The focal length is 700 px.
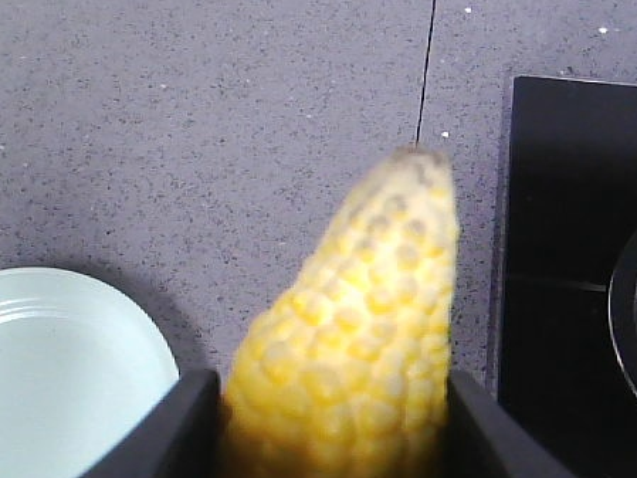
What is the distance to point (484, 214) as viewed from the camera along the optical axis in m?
0.440

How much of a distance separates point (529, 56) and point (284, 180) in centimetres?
19.7

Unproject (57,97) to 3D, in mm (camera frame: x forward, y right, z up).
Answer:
(503, -184, 100)

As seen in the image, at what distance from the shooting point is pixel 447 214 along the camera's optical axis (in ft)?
0.366

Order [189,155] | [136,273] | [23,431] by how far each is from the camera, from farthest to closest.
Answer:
1. [189,155]
2. [136,273]
3. [23,431]

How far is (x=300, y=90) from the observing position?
1.612ft

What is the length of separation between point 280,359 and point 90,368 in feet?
1.062

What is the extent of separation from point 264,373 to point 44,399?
1.079 ft

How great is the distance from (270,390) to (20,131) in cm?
44.6

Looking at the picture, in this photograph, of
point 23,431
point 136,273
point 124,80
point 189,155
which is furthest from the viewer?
point 124,80

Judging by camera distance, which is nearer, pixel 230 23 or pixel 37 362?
pixel 37 362

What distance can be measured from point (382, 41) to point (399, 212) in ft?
1.383

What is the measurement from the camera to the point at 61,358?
0.402 meters

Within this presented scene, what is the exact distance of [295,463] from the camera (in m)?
0.100

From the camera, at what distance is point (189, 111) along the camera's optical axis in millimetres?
489

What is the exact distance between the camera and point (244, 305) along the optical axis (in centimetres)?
42.0

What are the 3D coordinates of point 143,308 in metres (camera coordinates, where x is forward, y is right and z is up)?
(0.425, -0.105, -0.042)

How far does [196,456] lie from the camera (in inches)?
3.92

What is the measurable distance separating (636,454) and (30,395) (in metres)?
0.329

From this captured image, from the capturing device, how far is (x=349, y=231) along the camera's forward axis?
0.112 meters

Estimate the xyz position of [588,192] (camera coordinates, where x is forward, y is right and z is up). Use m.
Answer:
(0.442, 0.170, 0.029)

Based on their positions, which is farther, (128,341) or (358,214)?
(128,341)

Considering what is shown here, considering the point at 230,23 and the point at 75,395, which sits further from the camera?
the point at 230,23
